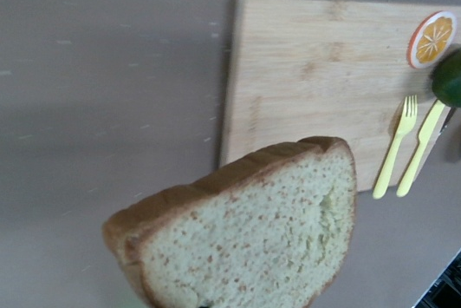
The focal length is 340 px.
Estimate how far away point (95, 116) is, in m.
0.316
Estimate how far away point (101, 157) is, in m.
0.342
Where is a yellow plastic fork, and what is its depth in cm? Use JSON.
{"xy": [407, 121], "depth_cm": 42.3}
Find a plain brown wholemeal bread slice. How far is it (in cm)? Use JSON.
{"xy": [247, 242], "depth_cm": 15.1}
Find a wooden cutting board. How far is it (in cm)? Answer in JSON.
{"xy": [321, 68], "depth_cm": 34.9}
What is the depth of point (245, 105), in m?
0.346
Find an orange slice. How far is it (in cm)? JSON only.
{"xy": [434, 35], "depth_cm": 36.6}
